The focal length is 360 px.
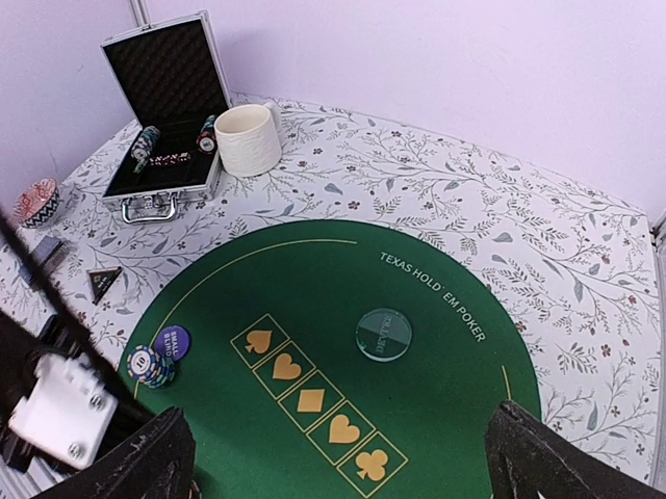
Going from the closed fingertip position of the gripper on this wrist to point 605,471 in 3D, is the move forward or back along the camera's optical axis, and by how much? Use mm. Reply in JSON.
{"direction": "back", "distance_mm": 45}

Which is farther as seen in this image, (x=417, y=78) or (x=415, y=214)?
(x=417, y=78)

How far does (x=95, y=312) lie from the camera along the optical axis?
41.0 cm

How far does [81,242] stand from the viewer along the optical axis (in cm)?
49.3

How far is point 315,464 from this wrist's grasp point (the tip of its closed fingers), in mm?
256

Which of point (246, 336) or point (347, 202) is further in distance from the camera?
point (347, 202)

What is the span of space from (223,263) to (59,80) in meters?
0.607

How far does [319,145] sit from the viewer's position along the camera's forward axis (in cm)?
59.4

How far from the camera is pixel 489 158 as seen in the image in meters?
0.557

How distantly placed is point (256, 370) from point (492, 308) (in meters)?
0.278

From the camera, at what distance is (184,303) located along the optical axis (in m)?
0.413

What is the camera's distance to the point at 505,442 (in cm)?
8.3

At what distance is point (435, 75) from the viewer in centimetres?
52.5

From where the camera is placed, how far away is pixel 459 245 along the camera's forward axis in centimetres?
44.8

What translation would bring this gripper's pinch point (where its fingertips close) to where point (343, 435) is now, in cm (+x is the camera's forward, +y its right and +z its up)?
(22.1, 0.7, -13.1)

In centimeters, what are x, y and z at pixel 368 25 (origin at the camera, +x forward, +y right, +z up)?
(50.8, 5.6, 36.8)

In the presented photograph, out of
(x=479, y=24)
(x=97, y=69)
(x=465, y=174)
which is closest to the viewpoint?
(x=479, y=24)

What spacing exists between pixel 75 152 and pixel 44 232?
0.254m

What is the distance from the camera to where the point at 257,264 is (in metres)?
0.444

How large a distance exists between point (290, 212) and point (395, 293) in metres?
0.192

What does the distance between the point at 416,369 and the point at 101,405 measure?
30.2 centimetres

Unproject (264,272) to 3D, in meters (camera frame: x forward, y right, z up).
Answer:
(0.437, -0.087, -0.031)

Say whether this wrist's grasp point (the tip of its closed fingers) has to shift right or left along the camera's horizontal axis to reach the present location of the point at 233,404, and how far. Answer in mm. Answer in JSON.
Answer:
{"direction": "left", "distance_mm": 107}

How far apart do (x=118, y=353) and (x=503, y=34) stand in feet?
2.251

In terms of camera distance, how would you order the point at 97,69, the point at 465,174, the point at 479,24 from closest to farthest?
the point at 479,24 < the point at 465,174 < the point at 97,69

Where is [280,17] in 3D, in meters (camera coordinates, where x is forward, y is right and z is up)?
(0.560, -0.101, 0.429)

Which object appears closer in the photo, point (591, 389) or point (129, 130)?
point (591, 389)
